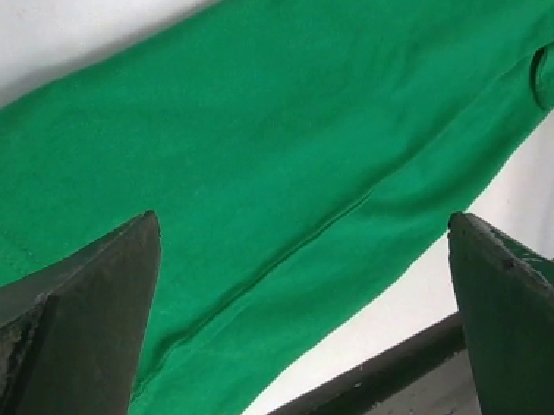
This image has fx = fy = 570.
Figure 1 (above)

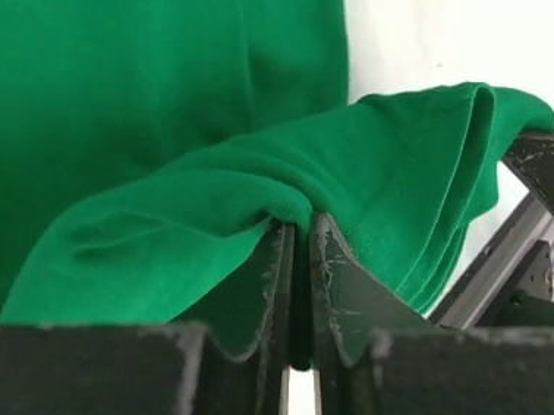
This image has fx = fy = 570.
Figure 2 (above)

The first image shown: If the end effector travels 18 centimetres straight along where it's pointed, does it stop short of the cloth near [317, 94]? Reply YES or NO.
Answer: NO
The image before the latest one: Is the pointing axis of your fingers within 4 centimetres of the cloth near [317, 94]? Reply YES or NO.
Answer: NO
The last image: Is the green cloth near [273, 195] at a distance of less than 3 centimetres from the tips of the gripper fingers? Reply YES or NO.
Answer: YES
